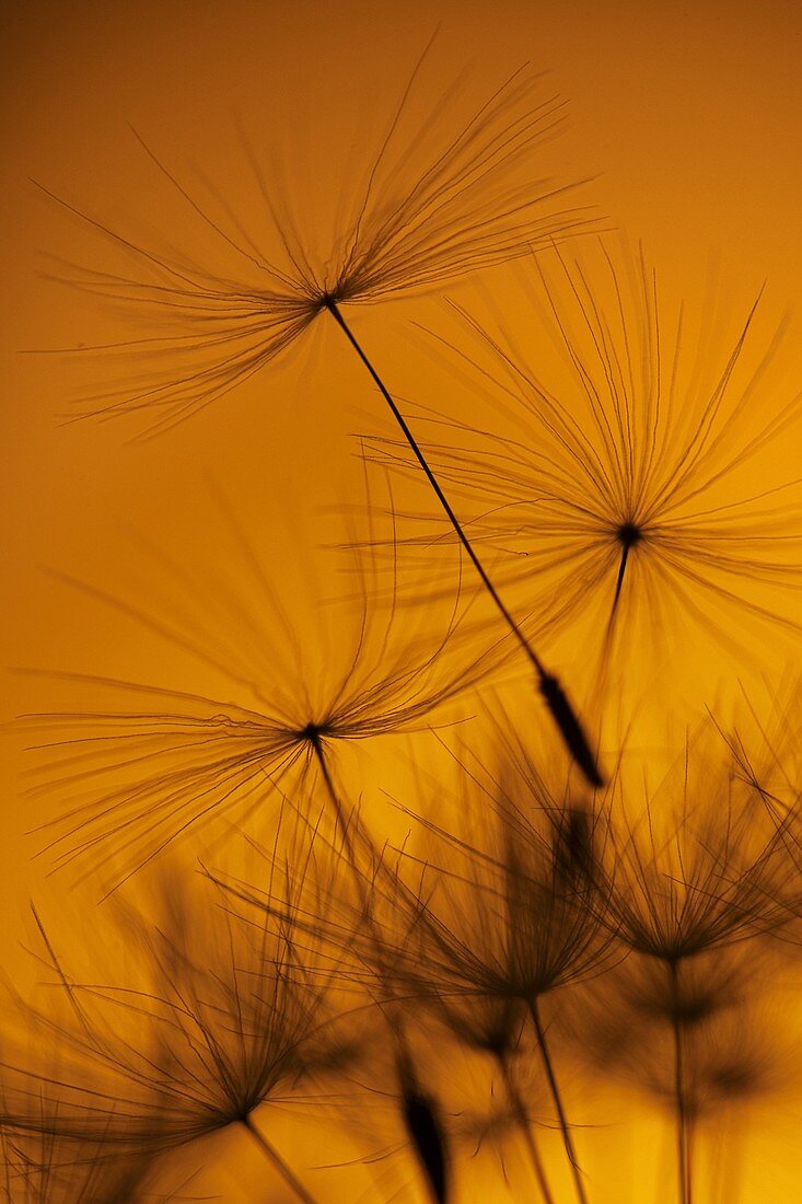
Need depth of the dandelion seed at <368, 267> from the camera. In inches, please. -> Approx. 1.5 inches
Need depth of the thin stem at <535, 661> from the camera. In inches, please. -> Approx. 1.4 inches
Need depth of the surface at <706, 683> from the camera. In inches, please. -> Approx. 1.4 inches
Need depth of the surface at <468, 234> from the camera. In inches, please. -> Approx. 1.5 inches
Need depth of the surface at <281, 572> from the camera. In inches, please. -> Approx. 1.4 inches
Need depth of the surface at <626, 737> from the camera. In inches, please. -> Approx. 1.3 inches
